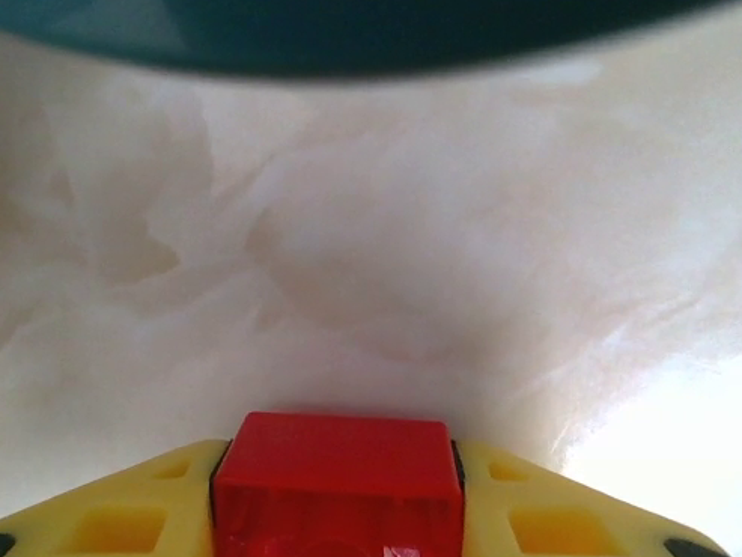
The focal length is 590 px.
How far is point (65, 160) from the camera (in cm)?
9.7
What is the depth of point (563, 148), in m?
0.09
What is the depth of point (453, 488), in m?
0.07
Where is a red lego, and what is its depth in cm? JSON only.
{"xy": [340, 503], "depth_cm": 7.2}
